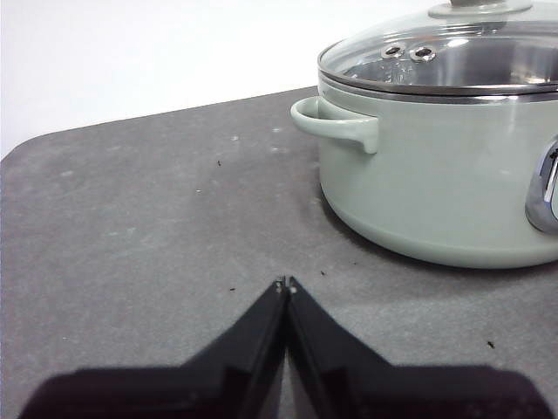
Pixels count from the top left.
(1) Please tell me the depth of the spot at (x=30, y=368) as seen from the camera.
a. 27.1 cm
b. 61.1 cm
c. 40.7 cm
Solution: a. 27.1 cm
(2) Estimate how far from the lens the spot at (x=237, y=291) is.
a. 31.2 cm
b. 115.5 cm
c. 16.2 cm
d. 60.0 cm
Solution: a. 31.2 cm
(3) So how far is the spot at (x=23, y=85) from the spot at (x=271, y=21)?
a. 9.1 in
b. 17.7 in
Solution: b. 17.7 in
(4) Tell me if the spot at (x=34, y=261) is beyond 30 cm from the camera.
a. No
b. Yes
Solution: b. Yes
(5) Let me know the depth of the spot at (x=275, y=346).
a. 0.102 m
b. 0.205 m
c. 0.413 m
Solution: a. 0.102 m
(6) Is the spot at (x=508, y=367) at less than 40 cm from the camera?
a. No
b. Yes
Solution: b. Yes
